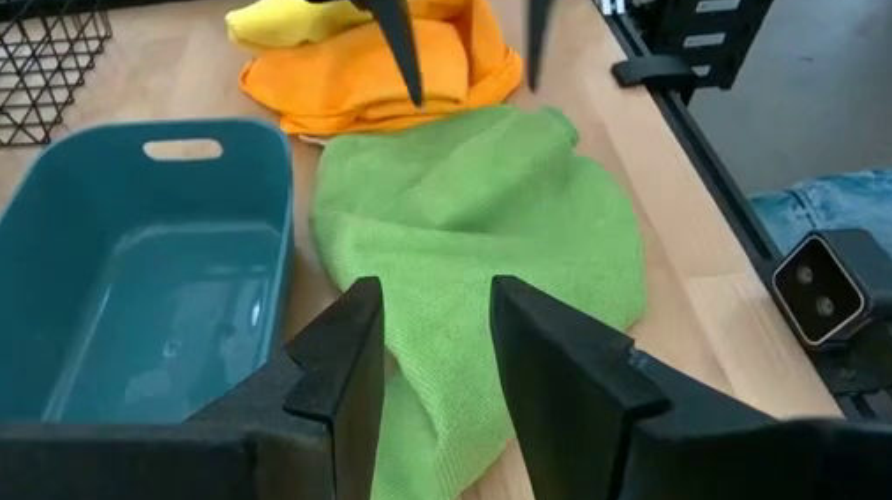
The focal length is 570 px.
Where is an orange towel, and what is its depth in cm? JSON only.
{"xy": [330, 81], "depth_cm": 42.7}
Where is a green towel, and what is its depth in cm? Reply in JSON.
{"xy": [462, 199], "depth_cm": 32.5}
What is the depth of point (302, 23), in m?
0.410
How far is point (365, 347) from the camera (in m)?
0.080
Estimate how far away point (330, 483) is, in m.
0.060
